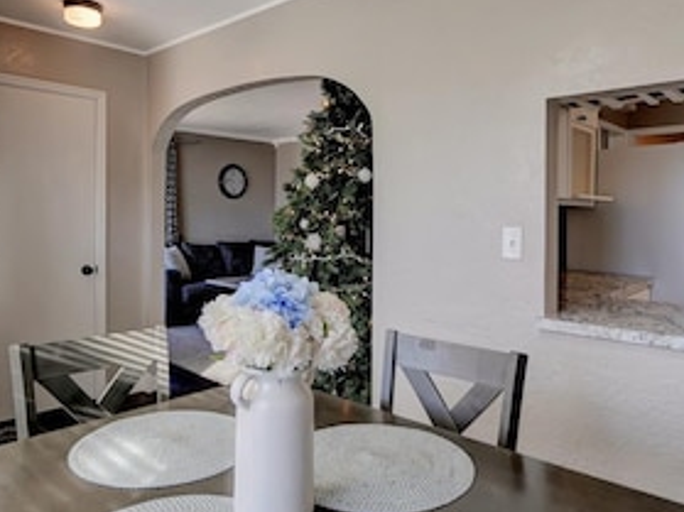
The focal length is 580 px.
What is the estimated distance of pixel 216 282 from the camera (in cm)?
678

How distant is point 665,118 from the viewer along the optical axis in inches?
170

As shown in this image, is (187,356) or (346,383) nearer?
(346,383)

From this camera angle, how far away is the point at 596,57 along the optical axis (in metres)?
1.91

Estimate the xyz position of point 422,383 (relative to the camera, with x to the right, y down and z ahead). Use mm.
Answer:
(235, 366, 1751)

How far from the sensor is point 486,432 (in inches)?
93.1

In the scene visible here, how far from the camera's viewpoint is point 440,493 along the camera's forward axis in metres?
1.19

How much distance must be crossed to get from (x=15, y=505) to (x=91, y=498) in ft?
0.44

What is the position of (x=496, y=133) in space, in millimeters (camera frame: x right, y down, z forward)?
(576, -469, 2166)

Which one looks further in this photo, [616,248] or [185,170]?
[185,170]

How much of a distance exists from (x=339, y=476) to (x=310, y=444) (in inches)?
9.0

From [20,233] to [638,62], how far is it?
3.26 metres

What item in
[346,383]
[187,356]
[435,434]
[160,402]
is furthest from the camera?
[187,356]

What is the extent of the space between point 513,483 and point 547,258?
1026 millimetres

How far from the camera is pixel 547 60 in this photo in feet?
6.63

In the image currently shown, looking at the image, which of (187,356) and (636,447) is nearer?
(636,447)

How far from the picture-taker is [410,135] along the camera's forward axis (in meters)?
2.44

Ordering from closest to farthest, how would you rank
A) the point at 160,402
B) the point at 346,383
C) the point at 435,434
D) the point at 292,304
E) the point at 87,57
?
the point at 292,304
the point at 435,434
the point at 160,402
the point at 346,383
the point at 87,57

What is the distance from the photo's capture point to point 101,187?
370 cm

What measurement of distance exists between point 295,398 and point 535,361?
136cm

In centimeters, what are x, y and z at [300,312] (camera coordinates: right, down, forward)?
(-8, 9, 104)

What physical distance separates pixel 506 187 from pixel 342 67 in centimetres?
104

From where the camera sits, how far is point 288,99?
5528 mm
